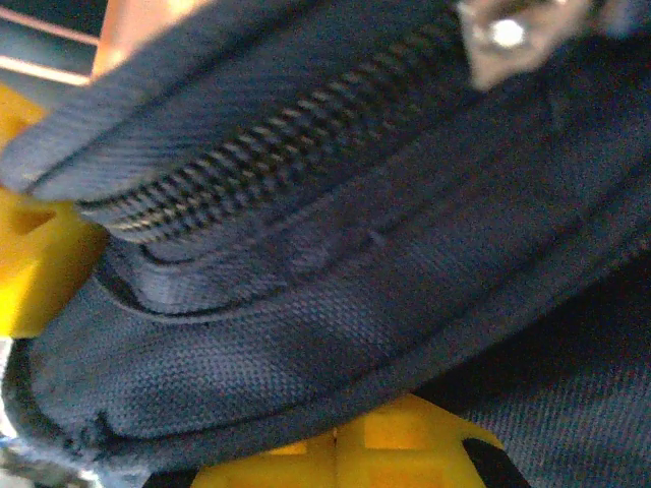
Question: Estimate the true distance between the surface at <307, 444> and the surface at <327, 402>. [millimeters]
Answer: Around 9 mm.

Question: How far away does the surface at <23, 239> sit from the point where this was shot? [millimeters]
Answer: I'd estimate 66 mm.

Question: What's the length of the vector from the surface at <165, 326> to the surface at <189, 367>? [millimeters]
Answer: roughly 8 mm

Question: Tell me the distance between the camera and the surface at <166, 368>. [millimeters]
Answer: Roughly 62 mm from the viewpoint.

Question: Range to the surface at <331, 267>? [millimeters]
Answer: Approximately 55 mm.

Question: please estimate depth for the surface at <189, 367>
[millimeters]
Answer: Looks like 61 mm.

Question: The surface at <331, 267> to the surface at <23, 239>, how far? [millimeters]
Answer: Estimated: 53 mm.

